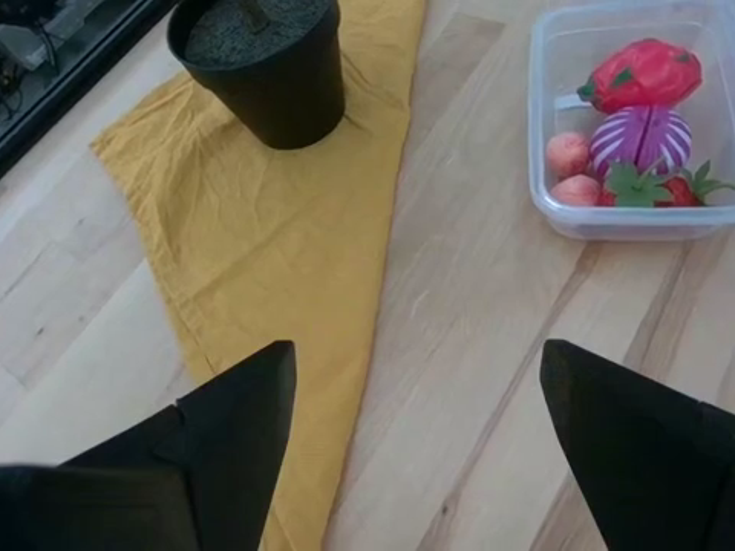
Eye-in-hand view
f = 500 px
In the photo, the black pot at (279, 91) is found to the left of the gripper.
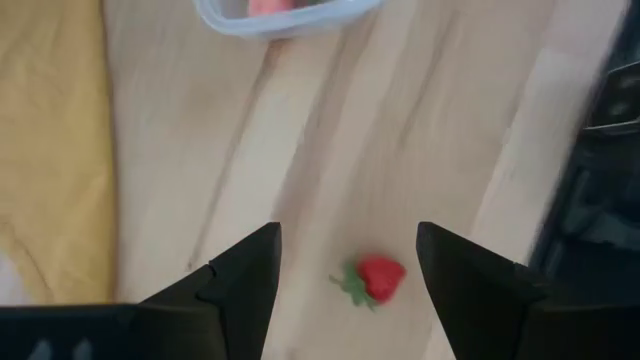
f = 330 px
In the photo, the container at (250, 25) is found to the left of the gripper.
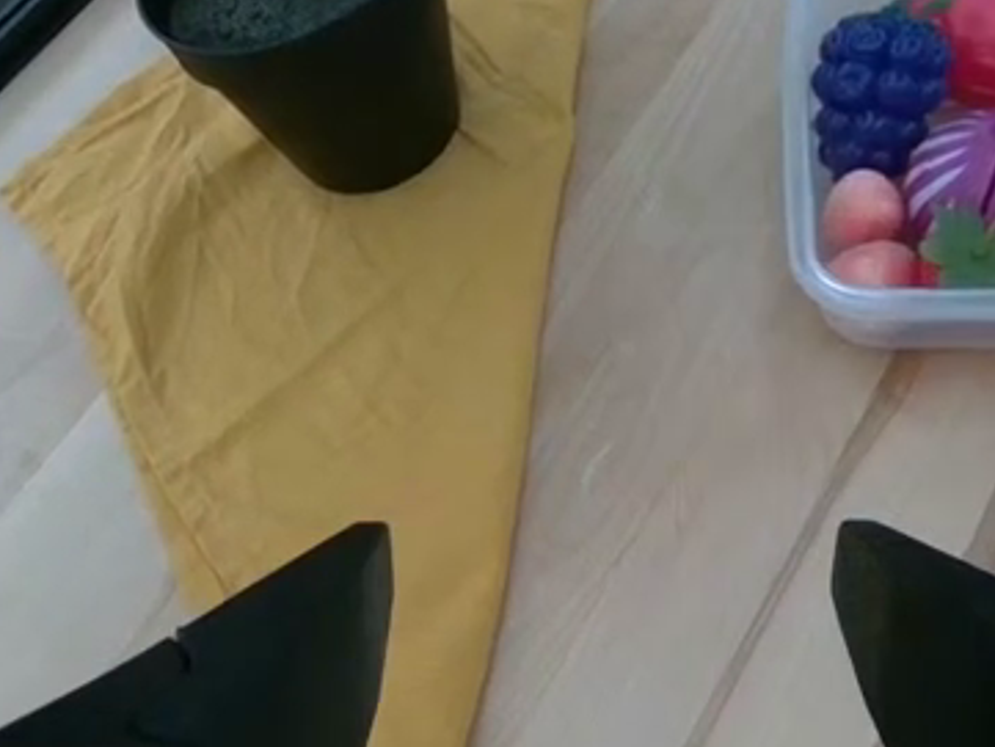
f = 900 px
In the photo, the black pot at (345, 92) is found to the left of the gripper.
